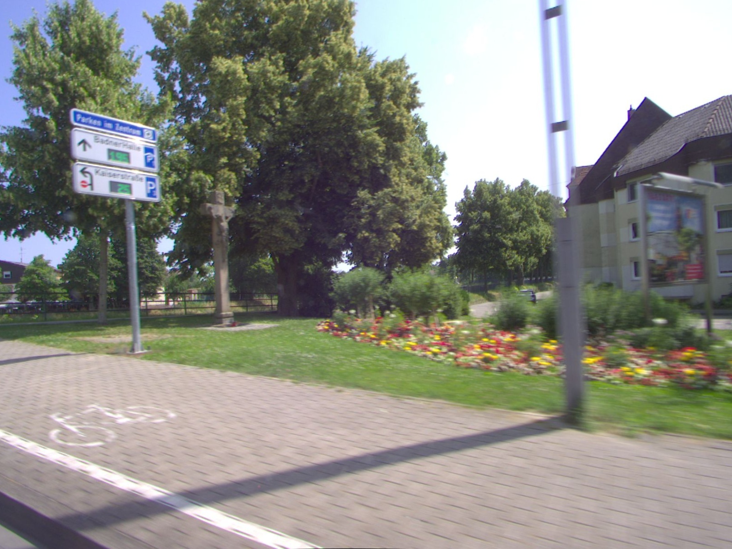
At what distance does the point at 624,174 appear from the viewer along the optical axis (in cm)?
3366

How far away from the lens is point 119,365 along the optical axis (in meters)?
6.66

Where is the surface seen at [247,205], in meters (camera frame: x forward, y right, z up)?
(18.72, -4.98, 2.77)

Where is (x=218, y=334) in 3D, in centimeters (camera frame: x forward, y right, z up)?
(1031, -344, -134)

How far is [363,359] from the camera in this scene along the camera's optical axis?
22.9ft

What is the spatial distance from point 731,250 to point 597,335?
27550 millimetres

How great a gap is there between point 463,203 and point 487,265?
7.68 m

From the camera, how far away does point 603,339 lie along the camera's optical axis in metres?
7.69

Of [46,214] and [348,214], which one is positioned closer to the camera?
[46,214]

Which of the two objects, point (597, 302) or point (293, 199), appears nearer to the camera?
point (597, 302)

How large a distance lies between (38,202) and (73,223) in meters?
1.01

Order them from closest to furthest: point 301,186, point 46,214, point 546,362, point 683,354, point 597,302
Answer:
point 546,362 → point 683,354 → point 597,302 → point 46,214 → point 301,186

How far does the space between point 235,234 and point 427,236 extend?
847 centimetres

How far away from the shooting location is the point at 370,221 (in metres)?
18.5

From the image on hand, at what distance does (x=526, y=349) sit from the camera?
6.76 meters

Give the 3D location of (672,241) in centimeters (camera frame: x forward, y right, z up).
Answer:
(961, 635, 65)

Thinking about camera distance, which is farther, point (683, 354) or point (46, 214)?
point (46, 214)

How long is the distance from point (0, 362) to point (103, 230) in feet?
19.5

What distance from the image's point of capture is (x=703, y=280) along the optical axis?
1034 cm

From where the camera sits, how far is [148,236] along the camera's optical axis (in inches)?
533

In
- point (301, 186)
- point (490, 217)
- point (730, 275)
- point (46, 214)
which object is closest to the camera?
point (46, 214)

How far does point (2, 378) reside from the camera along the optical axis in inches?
239

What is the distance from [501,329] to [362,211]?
869 centimetres
